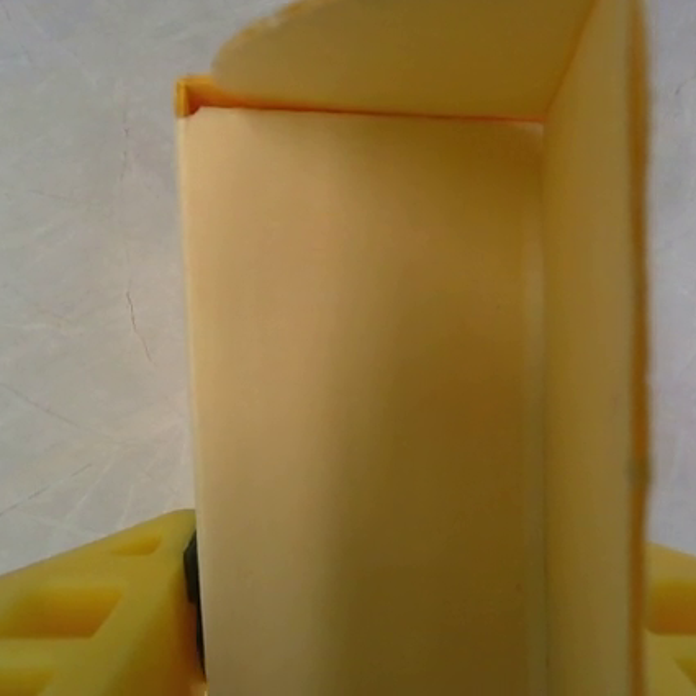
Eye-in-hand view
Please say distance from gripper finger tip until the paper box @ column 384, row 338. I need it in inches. Close to 1.7 inches.
